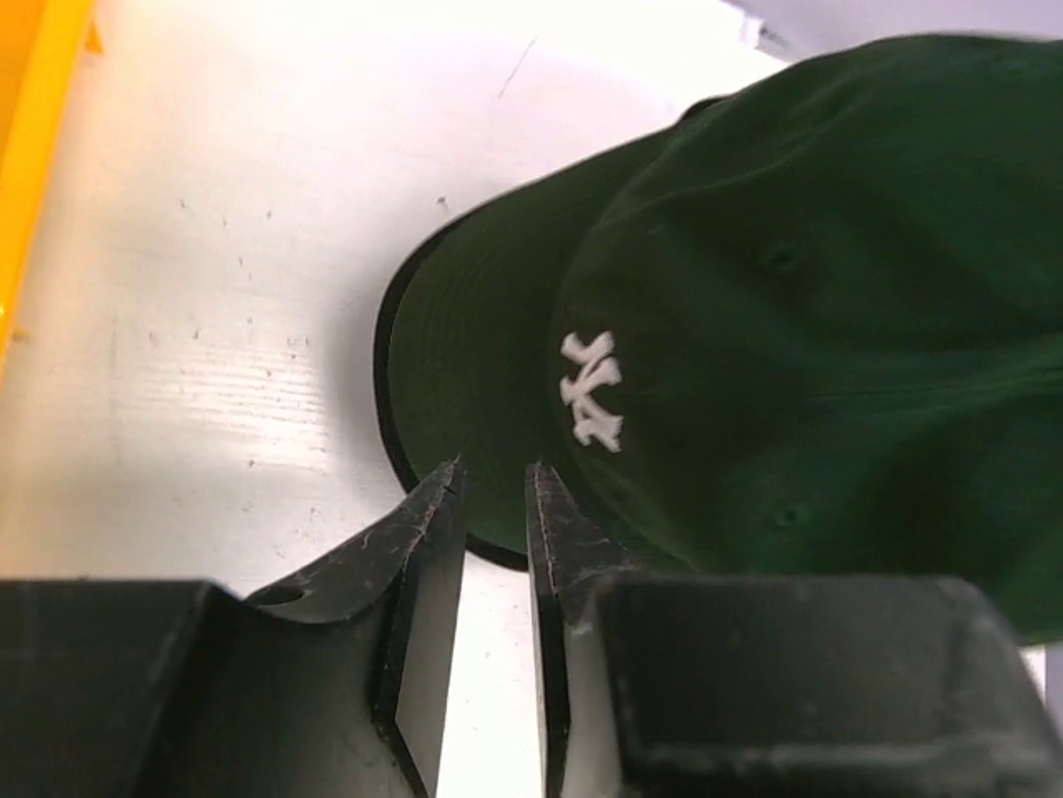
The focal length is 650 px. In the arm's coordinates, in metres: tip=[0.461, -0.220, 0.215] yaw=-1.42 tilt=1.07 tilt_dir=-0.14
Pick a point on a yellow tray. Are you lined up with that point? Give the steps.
Yellow tray: at (42, 32)
Going straight down, the gripper lands at: (327, 478)
Offset right in the picture ≈ -0.116 m
Offset up in the picture ≈ 0.150 m
Picture right, in the arm's axes = (cos(yaw), sin(yaw)) = (cos(-1.42), sin(-1.42)) = (0.150, -0.989)
Picture up, in the arm's axes = (-sin(yaw), cos(yaw)) = (0.989, 0.150)
Move = offset right × picture right + offset up × picture up = -0.116 × (0.150, -0.989) + 0.150 × (0.989, 0.150) = (0.131, 0.137) m
Target = tip + move = (0.461, -0.220) + (0.131, 0.137) = (0.592, -0.083) m
Length of the move = √(0.131² + 0.137²) = 0.190 m
Lined up (within 0.02 m)? 0.190 ≥ 0.02, so no
